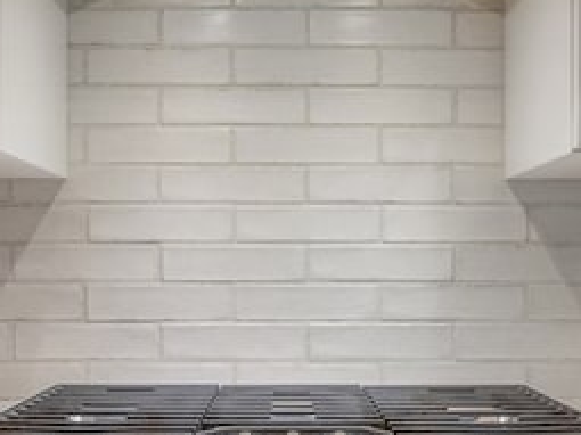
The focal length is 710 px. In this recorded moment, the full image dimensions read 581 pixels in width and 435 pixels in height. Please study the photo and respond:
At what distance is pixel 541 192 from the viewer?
1476 millimetres

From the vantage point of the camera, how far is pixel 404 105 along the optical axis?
1490 mm

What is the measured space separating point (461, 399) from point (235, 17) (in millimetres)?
880

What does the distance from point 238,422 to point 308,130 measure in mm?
645

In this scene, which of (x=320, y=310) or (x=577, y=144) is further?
(x=320, y=310)

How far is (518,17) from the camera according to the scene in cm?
141

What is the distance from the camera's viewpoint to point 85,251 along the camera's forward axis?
1464mm

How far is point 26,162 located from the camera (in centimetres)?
125

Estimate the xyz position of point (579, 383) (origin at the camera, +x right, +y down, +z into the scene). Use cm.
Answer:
(60, 34, 145)

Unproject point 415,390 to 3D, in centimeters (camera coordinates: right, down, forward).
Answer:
(24, 34, 136)

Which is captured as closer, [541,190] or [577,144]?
[577,144]

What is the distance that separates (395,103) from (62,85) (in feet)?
2.21

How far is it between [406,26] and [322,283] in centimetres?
56

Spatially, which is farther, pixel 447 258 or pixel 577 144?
pixel 447 258

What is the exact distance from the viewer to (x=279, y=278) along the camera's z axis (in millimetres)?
1468

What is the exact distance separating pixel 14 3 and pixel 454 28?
848mm

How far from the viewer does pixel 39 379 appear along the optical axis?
4.74 feet

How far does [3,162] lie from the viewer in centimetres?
124

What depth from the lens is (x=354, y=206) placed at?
1.48 metres

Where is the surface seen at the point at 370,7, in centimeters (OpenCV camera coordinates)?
(16, -43, 150)

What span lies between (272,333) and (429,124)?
0.54 m
